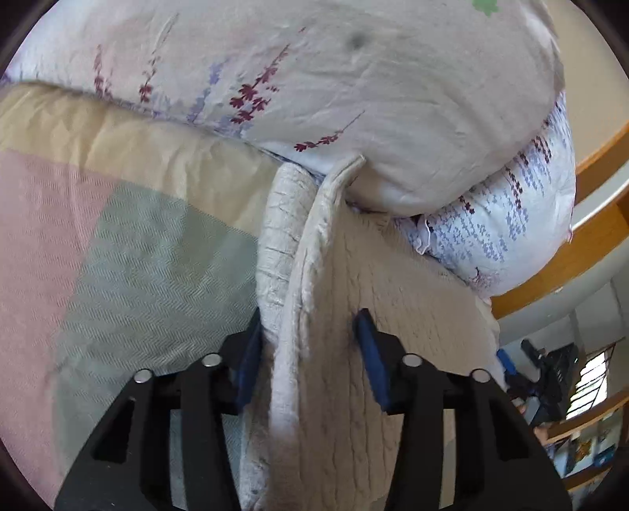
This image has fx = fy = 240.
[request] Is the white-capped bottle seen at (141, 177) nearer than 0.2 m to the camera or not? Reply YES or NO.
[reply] White-capped bottle not visible.
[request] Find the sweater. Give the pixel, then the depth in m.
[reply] (311, 298), 0.10 m
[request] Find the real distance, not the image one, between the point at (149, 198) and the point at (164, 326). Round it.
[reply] 0.06 m.
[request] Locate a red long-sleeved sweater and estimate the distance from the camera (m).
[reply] Not found.
